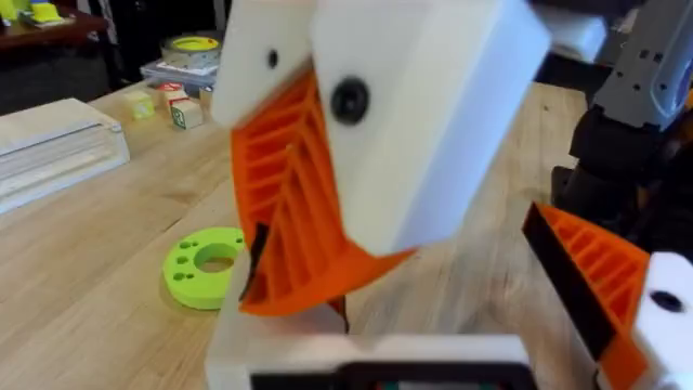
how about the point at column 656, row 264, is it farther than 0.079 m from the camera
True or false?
True.
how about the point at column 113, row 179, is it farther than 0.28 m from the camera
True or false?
True.
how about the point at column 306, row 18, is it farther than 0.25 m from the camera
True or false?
False.
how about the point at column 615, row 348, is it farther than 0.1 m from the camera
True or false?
True.
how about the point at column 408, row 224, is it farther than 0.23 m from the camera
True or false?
False.
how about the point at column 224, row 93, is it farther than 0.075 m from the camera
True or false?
True.
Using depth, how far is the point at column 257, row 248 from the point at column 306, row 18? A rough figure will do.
0.08 m.
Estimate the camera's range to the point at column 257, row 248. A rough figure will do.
0.14 m.
